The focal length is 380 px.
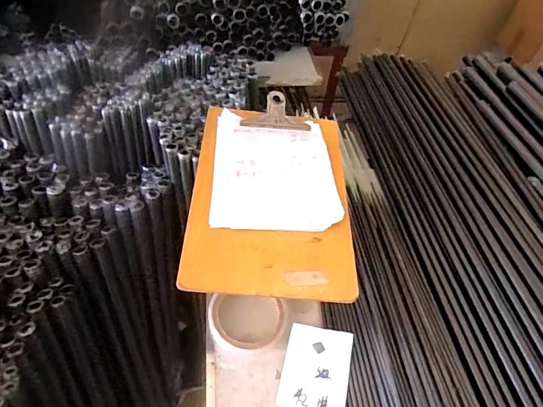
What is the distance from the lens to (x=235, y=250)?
42.3 cm

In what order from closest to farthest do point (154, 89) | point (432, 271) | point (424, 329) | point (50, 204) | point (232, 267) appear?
1. point (232, 267)
2. point (424, 329)
3. point (432, 271)
4. point (50, 204)
5. point (154, 89)

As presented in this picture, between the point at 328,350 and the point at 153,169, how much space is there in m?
0.44

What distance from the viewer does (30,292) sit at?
573 millimetres

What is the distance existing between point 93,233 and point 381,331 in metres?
0.48

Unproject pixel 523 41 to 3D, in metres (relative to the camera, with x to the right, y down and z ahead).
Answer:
(1.190, -0.767, 1.805)

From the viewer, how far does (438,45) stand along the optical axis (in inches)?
75.97

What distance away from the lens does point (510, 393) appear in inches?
17.77

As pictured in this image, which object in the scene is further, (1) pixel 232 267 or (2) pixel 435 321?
(2) pixel 435 321

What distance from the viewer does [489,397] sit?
0.45 metres

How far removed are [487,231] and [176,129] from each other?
524 millimetres

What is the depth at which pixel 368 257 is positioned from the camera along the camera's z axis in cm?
53.1

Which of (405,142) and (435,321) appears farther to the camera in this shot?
(405,142)

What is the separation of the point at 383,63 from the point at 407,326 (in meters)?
0.59

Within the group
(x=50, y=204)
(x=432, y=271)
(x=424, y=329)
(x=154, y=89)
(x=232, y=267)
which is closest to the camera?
(x=232, y=267)

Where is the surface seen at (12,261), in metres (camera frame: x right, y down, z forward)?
(-0.398, 0.089, 0.587)

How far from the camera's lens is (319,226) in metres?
0.45

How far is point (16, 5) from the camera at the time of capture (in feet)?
2.37

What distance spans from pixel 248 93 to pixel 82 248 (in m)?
0.41

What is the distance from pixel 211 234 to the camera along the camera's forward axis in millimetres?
431

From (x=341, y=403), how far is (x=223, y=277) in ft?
0.67

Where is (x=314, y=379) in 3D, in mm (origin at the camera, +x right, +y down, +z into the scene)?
(51, 208, 453)
